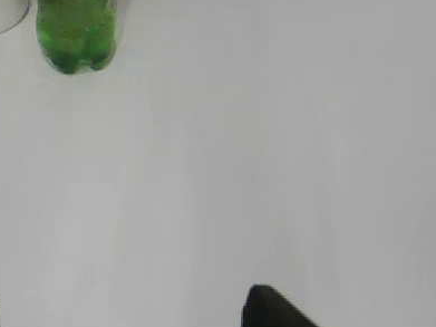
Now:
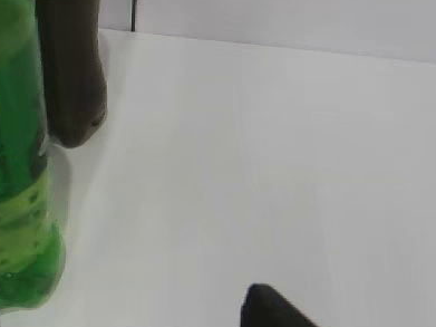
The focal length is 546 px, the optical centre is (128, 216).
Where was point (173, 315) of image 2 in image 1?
[186, 66]
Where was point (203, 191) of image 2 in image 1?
[205, 7]
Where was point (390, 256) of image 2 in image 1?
[326, 35]
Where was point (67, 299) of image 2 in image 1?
[120, 61]
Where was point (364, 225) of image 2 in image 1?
[310, 21]
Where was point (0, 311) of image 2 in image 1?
[80, 67]
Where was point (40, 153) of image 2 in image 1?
out of view
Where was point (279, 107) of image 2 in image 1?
out of view
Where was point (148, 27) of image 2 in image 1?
out of view
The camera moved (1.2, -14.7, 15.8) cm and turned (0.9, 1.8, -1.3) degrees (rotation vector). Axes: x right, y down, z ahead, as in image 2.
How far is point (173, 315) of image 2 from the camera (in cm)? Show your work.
In image 1: (186, 66)
Lens distortion: small
Without the rotation = (186, 66) rotated by (-0.9, -1.8, 1.3) degrees = (172, 77)
Disparity in y = 77 − 315 = -238 px
Pixels from centre = 77 − 216 = -139 px
Depth = (focal length × move down − pixels from centre × move ahead) ÷ disparity = (546 × (-14.7) − (-139) × 15.8) ÷ (-238) = (-8026.2 − (-2196.2)) ÷ (-238) = -5830 ÷ (-238) = 24.5 cm
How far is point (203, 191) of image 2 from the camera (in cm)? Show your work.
In image 1: (205, 7)
Lens distortion: small
Without the rotation = (205, 7) rotated by (-0.9, -1.8, 1.3) degrees = (192, 19)
Disparity in y = 19 − 191 = -172 px
Pixels from centre = 19 − 216 = -197 px
Depth = (focal length × move down − pixels from centre × move ahead) ÷ disparity = (546 × (-14.7) − (-197) × 15.8) ÷ (-172) = (-8026.2 − (-3112.6)) ÷ (-172) = -4913.6 ÷ (-172) = 28.6 cm
